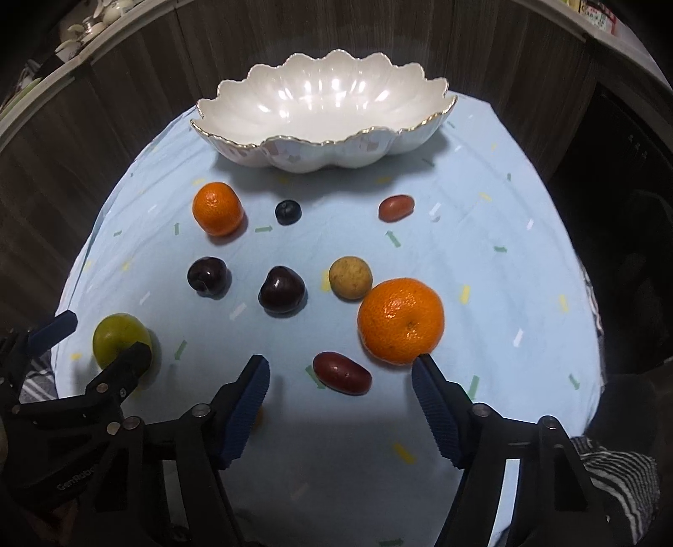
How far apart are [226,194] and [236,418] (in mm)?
160

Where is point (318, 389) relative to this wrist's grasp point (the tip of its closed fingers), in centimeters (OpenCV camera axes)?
(-1.4, 2.1, 1.4)

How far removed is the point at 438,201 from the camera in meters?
0.203

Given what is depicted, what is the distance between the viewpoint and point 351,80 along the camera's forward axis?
0.931ft

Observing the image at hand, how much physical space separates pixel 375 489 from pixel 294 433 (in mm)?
57

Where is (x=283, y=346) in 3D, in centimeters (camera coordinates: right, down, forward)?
(-3.5, 3.5, 15.5)

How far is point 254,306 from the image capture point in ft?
0.551

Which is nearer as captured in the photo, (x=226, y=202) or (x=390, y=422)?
(x=390, y=422)

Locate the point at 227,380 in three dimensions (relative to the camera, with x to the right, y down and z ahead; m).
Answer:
(-0.071, 0.057, 0.145)

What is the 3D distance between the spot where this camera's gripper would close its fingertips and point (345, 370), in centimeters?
0.8

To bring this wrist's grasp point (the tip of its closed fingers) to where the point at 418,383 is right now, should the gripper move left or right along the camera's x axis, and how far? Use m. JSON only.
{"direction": "right", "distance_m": 0.034}

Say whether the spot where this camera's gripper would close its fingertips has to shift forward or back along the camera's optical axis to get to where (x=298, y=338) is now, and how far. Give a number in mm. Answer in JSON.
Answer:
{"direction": "forward", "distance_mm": 28}

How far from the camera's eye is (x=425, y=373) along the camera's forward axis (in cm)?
9.9

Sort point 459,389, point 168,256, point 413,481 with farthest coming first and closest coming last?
1. point 168,256
2. point 413,481
3. point 459,389

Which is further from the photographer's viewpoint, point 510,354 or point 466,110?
point 466,110

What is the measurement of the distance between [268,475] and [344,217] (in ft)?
0.621

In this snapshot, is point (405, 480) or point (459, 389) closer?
point (459, 389)

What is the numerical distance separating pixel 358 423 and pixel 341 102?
0.367m

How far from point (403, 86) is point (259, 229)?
27.1 cm

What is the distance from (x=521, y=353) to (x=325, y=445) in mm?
139

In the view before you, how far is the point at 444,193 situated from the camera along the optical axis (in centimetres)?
20.8

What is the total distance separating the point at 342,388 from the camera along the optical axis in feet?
0.439

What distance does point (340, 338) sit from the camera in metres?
0.156

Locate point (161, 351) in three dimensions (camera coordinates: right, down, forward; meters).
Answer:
(-0.131, 0.045, 0.154)

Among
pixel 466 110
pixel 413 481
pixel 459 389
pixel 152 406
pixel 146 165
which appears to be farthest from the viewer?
pixel 466 110

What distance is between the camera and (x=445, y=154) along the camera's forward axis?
0.772ft

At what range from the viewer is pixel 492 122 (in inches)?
10.44
